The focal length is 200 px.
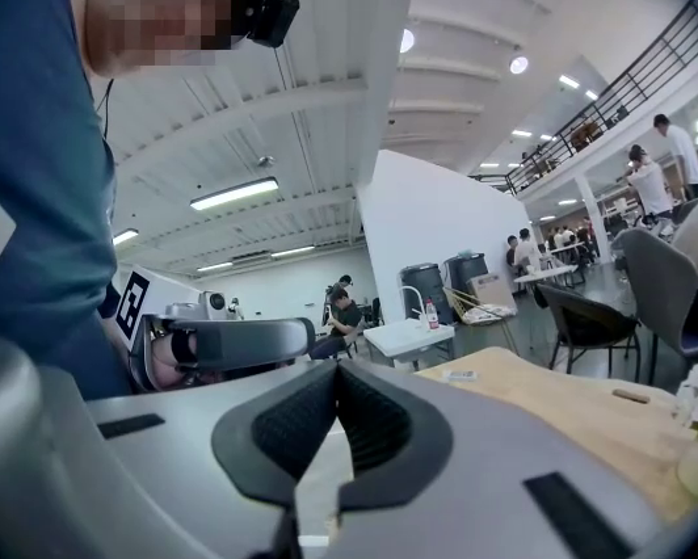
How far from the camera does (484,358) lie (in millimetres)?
771

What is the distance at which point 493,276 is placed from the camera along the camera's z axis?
100.28 inches

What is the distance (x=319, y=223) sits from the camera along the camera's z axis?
4.365 meters

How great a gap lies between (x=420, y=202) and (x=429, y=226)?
46.5cm

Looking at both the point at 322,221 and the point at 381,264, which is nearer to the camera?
the point at 381,264

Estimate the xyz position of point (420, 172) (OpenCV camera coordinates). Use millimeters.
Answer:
(1405, -2038, 3422)

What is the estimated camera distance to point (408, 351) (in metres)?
1.171

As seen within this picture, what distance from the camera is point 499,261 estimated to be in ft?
10.810

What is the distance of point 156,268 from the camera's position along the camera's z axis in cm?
419.8

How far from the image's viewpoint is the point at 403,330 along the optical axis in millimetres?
1552

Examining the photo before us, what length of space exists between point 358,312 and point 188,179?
2.915 meters

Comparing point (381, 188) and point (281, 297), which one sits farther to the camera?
point (281, 297)

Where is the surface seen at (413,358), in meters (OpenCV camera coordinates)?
(0.431, 0.529, 1.262)

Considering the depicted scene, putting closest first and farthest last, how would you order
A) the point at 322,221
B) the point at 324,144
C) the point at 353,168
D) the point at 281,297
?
the point at 324,144, the point at 353,168, the point at 322,221, the point at 281,297

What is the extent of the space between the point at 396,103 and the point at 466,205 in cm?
368.7

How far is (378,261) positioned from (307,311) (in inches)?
118.70

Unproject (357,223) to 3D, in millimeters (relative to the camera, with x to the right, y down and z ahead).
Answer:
(208, -1303, 4530)

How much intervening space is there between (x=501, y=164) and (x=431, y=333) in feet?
26.549

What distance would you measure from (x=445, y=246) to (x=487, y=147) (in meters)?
5.326

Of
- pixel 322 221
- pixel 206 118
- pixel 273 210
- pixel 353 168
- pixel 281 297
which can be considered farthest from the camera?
pixel 281 297

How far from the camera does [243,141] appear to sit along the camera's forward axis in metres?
1.640

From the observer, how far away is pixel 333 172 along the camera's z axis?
264.8cm

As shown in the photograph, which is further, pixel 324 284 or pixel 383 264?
pixel 324 284
